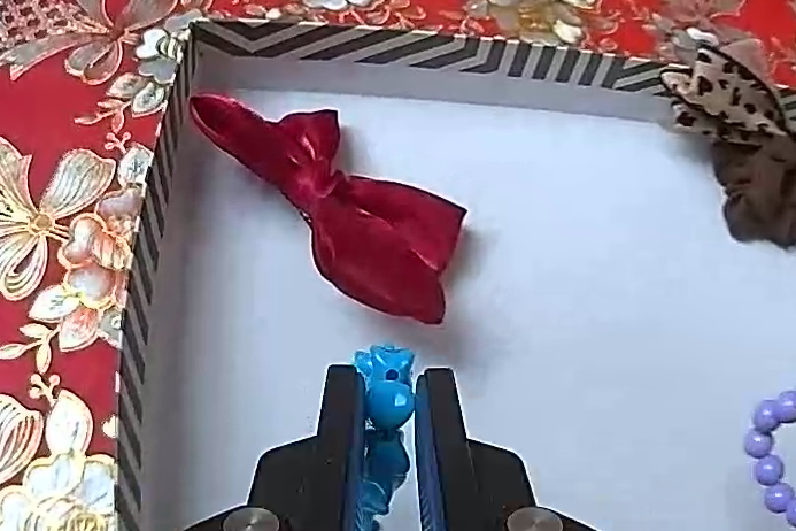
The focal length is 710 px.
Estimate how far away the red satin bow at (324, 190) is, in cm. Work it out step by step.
Real size ≈ 10.0 cm
Edge pixels: (198, 94), (440, 279)
Apparent size = √((440 − 198)² + (279 − 94)²) = 305 px
Depth = focal length × real size ÷ apparent size = 710 × 10.0 ÷ 305 = 23.3 cm
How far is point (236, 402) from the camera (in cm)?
21.4
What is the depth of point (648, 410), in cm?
23.5
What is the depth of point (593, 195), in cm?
28.5
